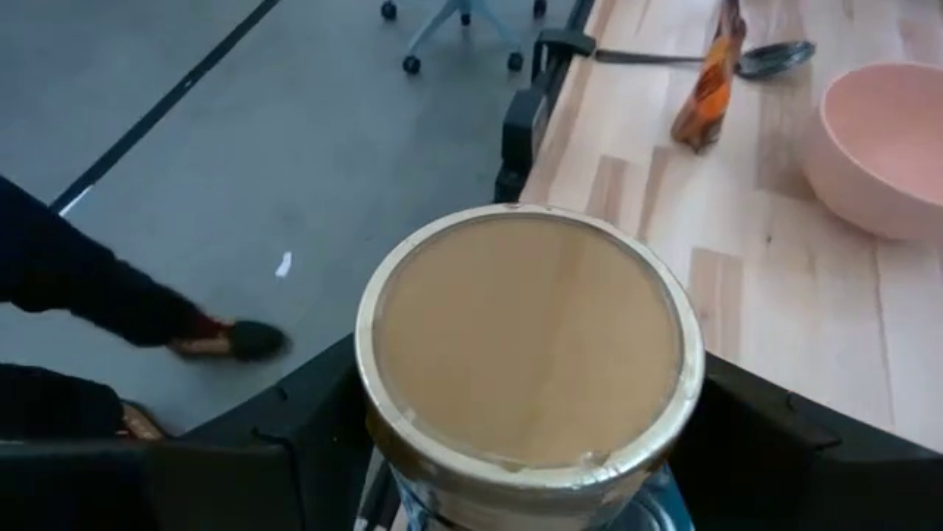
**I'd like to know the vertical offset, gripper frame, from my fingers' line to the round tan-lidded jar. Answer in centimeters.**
Up 1.4 centimeters.

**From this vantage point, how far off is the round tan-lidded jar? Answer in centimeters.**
Roughly 8.2 centimeters.

